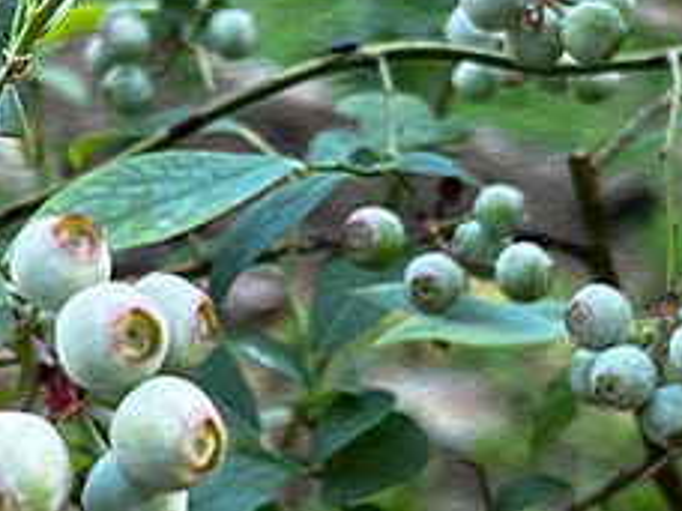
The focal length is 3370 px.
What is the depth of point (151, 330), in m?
0.341
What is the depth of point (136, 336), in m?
0.339
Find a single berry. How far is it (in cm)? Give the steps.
Position in the image: (169, 434)
Edges: (109, 434), (225, 434)
Size in the image = 225 − 109 = 116 px
True size ≈ 1.2 cm
Distance from the camera = focal length × true size ÷ size in the image = 3370 × 1.2 ÷ 116 = 34.9 cm
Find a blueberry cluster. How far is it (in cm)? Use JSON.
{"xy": [100, 378], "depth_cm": 33.9}
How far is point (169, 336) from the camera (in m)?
0.345
